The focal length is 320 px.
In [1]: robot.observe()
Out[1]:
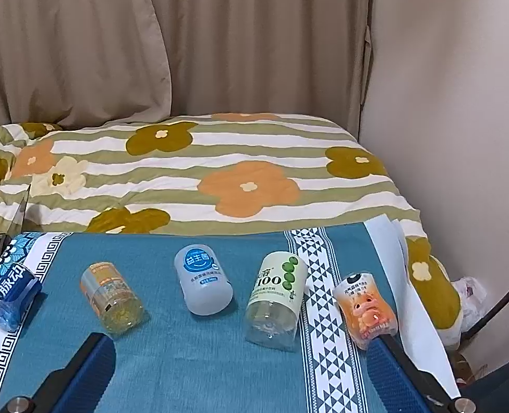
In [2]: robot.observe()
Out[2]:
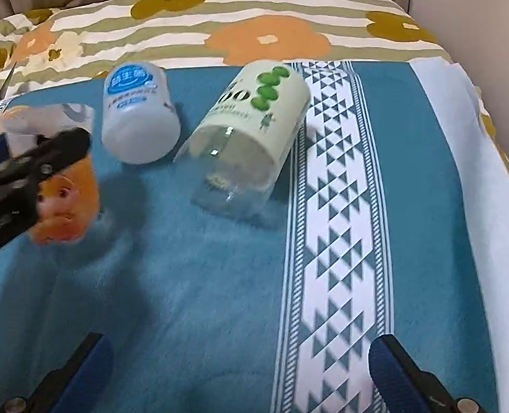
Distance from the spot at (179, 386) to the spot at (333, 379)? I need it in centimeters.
8.9 centimeters
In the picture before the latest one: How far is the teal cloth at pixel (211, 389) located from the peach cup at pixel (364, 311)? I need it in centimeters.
19.7 centimeters
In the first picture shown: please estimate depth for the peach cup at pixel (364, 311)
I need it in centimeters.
34.1 centimeters
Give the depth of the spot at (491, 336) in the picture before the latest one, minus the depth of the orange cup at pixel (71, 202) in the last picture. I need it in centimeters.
47.9 centimeters
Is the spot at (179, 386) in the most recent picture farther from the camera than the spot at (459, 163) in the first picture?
no
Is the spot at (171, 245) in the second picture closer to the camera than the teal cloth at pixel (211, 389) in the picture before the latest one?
yes
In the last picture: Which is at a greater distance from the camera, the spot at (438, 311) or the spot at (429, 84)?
the spot at (429, 84)
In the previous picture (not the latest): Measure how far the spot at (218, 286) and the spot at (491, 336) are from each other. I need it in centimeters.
79.9 centimeters
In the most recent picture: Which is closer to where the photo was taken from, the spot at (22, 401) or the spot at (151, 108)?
the spot at (22, 401)
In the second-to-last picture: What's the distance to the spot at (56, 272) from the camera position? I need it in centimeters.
43.5 centimeters
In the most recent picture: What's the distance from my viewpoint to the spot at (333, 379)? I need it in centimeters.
15.9 centimeters
